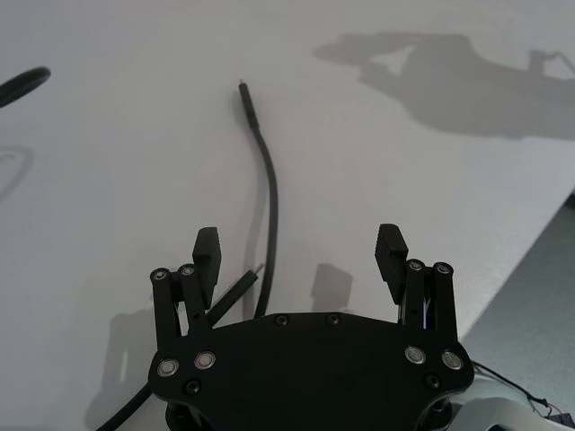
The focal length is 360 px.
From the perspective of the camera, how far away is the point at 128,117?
0.238 m

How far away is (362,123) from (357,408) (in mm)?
187

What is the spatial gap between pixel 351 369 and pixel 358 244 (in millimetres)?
101

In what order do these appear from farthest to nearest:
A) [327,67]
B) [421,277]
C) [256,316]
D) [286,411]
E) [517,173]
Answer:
[327,67] → [517,173] → [256,316] → [421,277] → [286,411]

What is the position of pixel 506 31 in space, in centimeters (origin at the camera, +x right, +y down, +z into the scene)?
(17.5, -15.1, 28.1)

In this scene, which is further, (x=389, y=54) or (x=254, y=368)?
(x=389, y=54)

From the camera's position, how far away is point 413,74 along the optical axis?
0.843 ft

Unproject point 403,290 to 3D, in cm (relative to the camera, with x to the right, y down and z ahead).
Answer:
(4.7, 2.9, 14.4)

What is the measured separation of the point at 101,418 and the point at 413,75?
0.278 meters

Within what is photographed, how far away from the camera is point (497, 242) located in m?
0.191

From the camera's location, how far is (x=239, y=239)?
0.634ft

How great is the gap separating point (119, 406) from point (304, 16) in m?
0.299

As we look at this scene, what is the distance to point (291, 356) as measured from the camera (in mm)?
100

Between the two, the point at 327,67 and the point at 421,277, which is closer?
the point at 421,277

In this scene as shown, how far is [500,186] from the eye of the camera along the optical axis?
0.209 m

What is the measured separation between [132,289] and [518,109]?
268 mm

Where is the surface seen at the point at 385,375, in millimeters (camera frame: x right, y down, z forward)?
(26, 42, 94)

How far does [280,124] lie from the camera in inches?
9.19

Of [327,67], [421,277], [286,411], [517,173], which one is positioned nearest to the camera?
[286,411]

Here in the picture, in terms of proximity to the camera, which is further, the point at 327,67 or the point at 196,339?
the point at 327,67

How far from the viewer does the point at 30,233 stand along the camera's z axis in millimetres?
195

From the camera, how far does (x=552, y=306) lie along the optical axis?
989mm

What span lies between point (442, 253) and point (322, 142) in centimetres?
9.8
